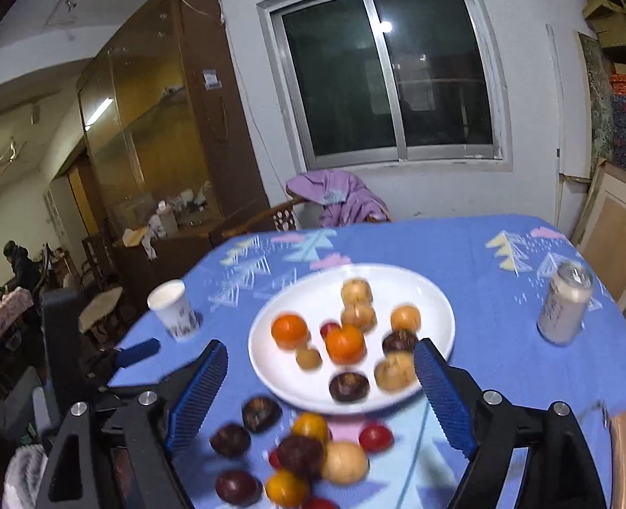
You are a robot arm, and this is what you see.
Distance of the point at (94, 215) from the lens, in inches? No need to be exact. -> About 112 in from the camera.
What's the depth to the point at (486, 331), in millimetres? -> That's 287 mm.
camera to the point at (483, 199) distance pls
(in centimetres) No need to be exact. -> About 117 cm.
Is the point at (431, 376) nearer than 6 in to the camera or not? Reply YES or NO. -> YES
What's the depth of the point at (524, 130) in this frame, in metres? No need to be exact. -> About 0.92 m.
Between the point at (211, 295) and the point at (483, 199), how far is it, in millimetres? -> 1311 mm
